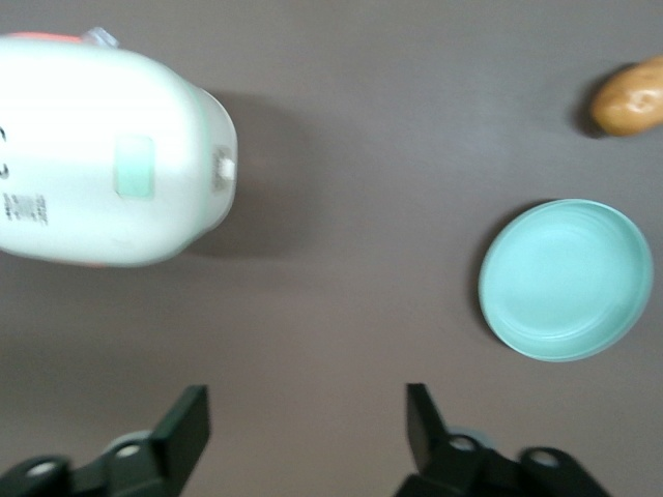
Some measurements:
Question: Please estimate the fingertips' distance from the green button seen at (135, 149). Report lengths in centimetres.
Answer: roughly 21.8 cm

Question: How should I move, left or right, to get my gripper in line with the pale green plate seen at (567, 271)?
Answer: right

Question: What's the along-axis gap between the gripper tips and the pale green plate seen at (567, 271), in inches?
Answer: roughly 12.9 in

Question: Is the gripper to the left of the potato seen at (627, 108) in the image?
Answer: yes

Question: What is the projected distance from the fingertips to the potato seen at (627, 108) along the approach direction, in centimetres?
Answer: roughly 27.4 cm

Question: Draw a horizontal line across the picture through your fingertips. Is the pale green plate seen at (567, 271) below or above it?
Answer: above

